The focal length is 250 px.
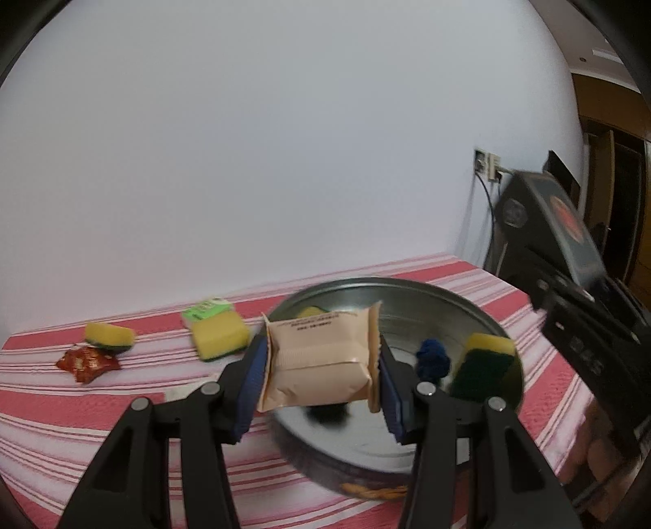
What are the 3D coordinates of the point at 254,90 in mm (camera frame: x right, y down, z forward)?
(-97, -265, 271)

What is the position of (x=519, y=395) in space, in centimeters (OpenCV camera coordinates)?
(16.0, 9.5, 13.9)

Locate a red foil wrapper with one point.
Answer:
[88, 362]

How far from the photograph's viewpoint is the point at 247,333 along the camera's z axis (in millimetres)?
279

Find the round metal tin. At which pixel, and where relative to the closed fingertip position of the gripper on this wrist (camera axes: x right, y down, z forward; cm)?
[444,301], offset (15.9, -0.4, 17.1)

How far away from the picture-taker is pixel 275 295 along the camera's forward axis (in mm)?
408

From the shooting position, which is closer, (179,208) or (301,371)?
(301,371)

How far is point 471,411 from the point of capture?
6.8cm

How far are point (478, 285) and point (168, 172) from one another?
0.596 m

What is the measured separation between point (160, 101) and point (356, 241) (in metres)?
0.411

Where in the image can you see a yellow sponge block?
(220,336)

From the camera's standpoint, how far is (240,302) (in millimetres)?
388

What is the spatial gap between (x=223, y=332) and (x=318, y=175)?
0.273 metres

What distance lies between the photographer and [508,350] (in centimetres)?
16.3

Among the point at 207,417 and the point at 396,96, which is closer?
the point at 207,417

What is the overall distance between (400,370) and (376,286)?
0.236m

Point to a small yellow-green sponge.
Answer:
[110,338]

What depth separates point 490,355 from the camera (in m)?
0.172

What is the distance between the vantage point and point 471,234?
59.4 cm

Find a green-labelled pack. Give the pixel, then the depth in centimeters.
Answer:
[206,309], 31.1 centimeters

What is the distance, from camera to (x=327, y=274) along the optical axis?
1.549ft

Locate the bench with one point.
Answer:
(61, 407)
